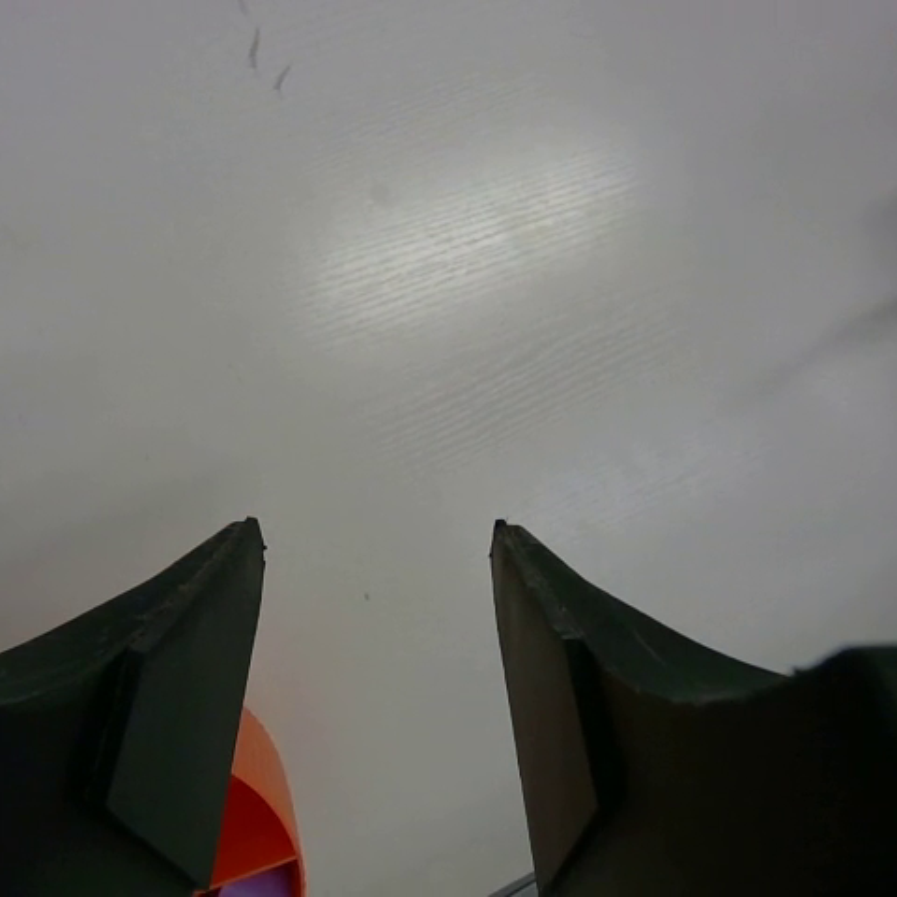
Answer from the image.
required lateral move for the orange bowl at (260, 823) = Left
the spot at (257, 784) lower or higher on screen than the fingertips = Lower
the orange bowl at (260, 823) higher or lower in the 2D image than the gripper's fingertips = Lower
